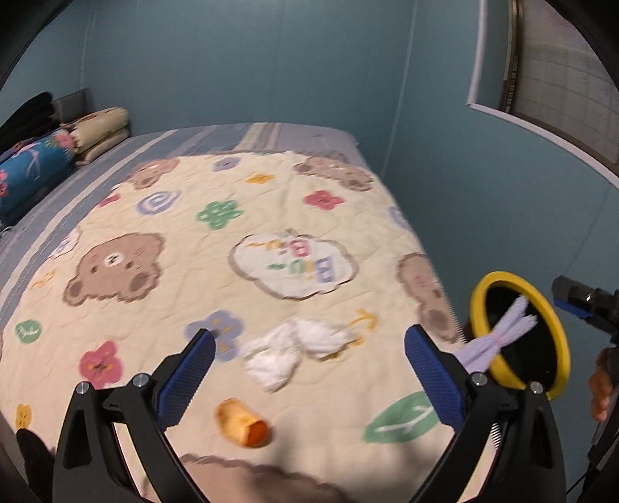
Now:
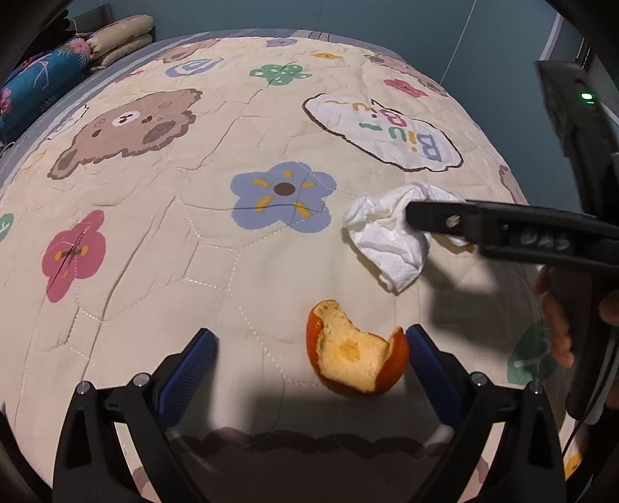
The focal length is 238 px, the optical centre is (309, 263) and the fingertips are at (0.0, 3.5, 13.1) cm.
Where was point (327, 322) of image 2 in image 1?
[230, 409]
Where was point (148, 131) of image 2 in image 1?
[131, 279]
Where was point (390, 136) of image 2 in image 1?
[291, 271]
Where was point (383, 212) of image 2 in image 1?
[263, 347]
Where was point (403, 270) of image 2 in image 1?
[272, 380]
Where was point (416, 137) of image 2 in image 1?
[314, 265]
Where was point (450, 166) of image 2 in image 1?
[341, 282]
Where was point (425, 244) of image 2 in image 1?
[293, 361]
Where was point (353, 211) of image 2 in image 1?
[245, 349]
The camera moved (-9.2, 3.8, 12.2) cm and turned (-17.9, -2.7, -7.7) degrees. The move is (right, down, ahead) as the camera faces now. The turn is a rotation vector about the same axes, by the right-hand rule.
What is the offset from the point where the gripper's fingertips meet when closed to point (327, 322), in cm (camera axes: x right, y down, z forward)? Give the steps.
Same point in image 1: (230, 409)
Lens distortion: too large to triangulate
Depth ≈ 11.0 cm
Right of the camera = (x − centre x) × depth / focal length = (327 − 309) × 11.0 / 238 = 0.8 cm
Down from the camera = (y − centre y) × depth / focal length = (322 − 263) × 11.0 / 238 = 2.7 cm
From the fingertips = (right, down, depth) − fingertips = (0.8, 2.7, 11.0) − (0.0, 3.5, 13.1) = (0.8, -0.8, -2.1) cm
Between the fingers? maybe
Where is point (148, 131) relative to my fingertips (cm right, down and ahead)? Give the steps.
Same point in image 1: (131, 279)
Lens distortion: too large to triangulate
Depth ≈ 19.3 cm
Right of the camera ≈ -18.3 cm
Down from the camera ≈ -15.0 cm
From the fingertips = (right, down, depth) − fingertips = (-18.3, -15.0, 19.3) − (0.0, 3.5, 13.1) = (-18.3, -18.5, 6.2) cm
Between the fingers? no
